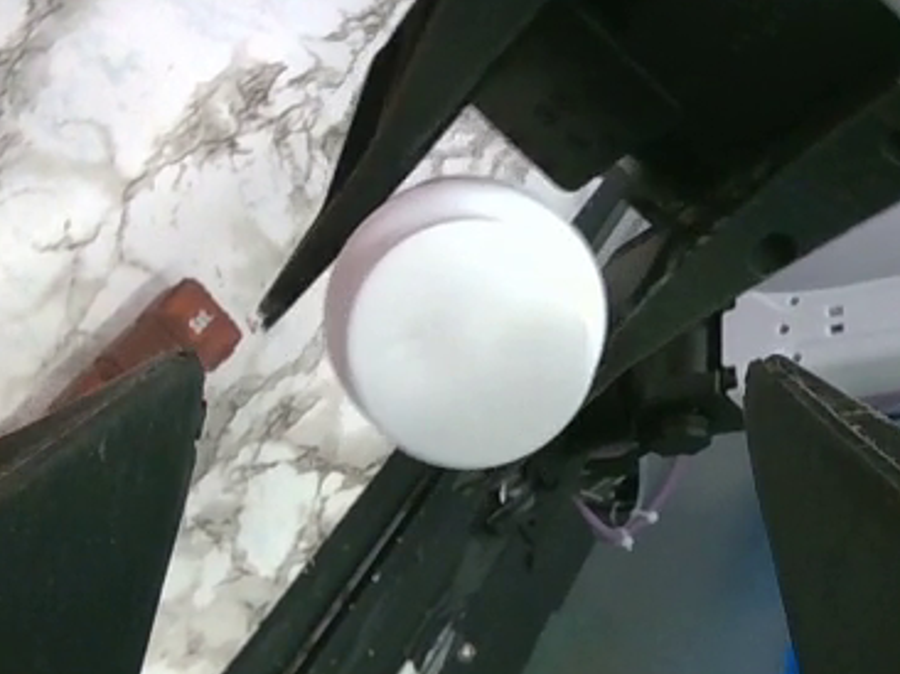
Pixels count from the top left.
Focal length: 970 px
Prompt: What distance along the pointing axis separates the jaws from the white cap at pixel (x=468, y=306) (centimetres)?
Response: Close to 0.6cm.

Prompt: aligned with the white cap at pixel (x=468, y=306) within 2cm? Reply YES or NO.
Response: YES

